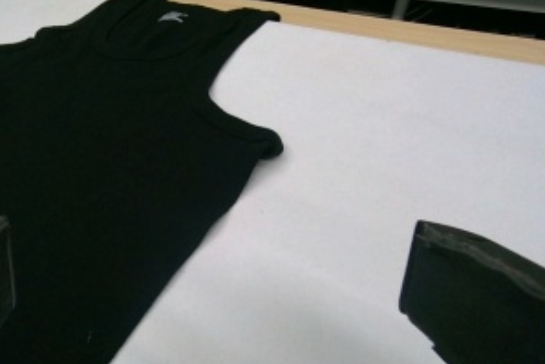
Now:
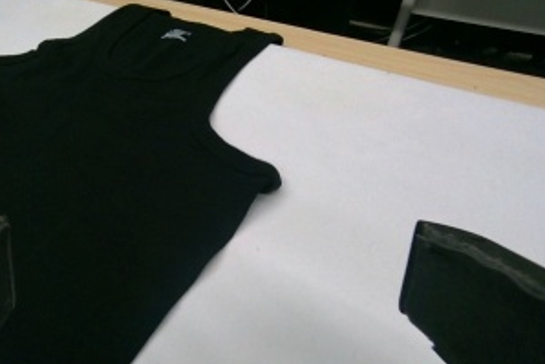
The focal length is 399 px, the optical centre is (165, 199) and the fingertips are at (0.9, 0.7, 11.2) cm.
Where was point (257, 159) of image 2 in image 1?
[258, 127]
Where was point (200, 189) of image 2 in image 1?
[201, 157]
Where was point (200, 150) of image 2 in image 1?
[200, 122]
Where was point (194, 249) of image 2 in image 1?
[197, 215]
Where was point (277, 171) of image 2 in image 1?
[278, 136]
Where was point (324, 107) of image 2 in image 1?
[324, 75]
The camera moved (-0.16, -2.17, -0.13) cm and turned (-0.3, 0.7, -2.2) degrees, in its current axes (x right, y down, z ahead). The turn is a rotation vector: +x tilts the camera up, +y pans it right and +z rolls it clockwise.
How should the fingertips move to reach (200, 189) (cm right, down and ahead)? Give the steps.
Same point in image 1: (201, 157)
Lens distortion: small
Corrected for the turn = (201, 157) rotated by (0.3, -0.7, 2.2) degrees = (198, 156)
Shift in y = 156 − 189 = -33 px
Pixels from centre = 156 − 199 = -43 px
Depth = (focal length × move down − pixels from centre × move ahead) ÷ shift = (399 × (-2.17) − (-43) × (-0.13)) ÷ (-33) = (-865.83 − 5.59) ÷ (-33) = -871.42 ÷ (-33) = 26.4 cm
Right of the camera = (x − centre x) × depth ÷ focal length = (200 − 165) × 26.4 ÷ 399 = 2.3 cm
Down from the camera = (y − centre y) × depth ÷ focal length = (189 − 199) × 26.4 ÷ 399 = -0.7 cm
Offset = (right, down, depth) − fingertips = (2.3, -0.7, 26.4) − (0.9, 0.7, 11.2) = (1.4, -1.4, 15.2) cm
Between the fingers? no
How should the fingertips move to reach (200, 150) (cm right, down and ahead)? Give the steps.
Same point in image 1: (200, 122)
Lens distortion: small
Corrected for the turn = (200, 122) rotated by (0.3, -0.7, 2.2) degrees = (198, 121)
Shift in y = 121 − 150 = -29 px
Pixels from centre = 121 − 199 = -78 px
Depth = (focal length × move down − pixels from centre × move ahead) ÷ shift = (399 × (-2.17) − (-78) × (-0.13)) ÷ (-29) = (-865.83 − 10.14) ÷ (-29) = -875.97 ÷ (-29) = 30.2 cm
Right of the camera = (x − centre x) × depth ÷ focal length = (200 − 165) × 30.2 ÷ 399 = 2.6 cm
Down from the camera = (y − centre y) × depth ÷ focal length = (150 − 199) × 30.2 ÷ 399 = -3.7 cm
Offset = (right, down, depth) − fingertips = (2.6, -3.7, 30.2) − (0.9, 0.7, 11.2) = (1.7, -4.4, 19.0) cm
Between the fingers? no
